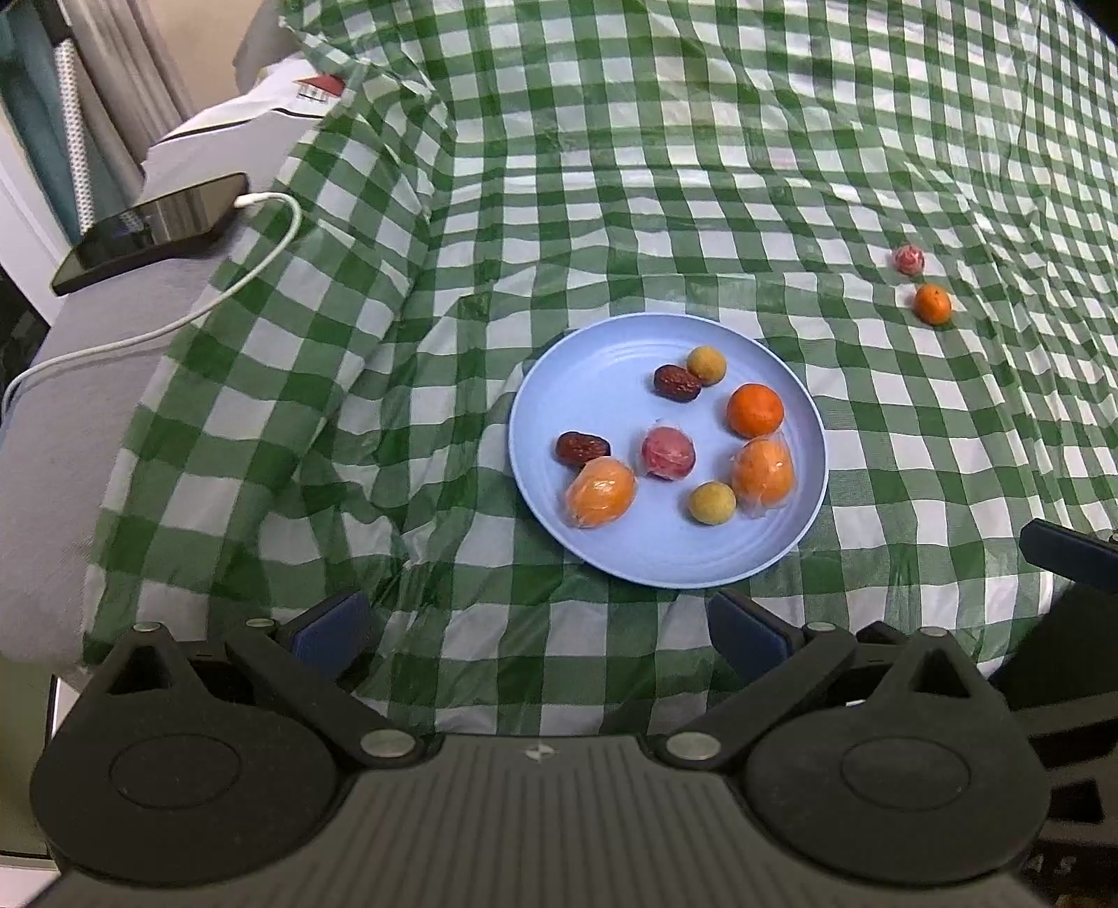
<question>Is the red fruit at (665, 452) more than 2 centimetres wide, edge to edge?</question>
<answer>yep</answer>
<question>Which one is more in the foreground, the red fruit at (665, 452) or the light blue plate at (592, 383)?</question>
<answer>The red fruit at (665, 452) and the light blue plate at (592, 383) differ in depth, and the closer of them is the red fruit.</answer>
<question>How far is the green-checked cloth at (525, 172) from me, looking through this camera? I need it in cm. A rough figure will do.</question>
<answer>The range from the camera to the green-checked cloth at (525, 172) is 51 centimetres.</answer>
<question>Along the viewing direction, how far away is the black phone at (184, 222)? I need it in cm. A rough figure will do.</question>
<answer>The black phone at (184, 222) has a depth from the camera of 25 centimetres.</answer>
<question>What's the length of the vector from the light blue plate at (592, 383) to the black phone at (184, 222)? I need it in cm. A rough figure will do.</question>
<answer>A string stretched from the light blue plate at (592, 383) to the black phone at (184, 222) would measure 30 centimetres.</answer>
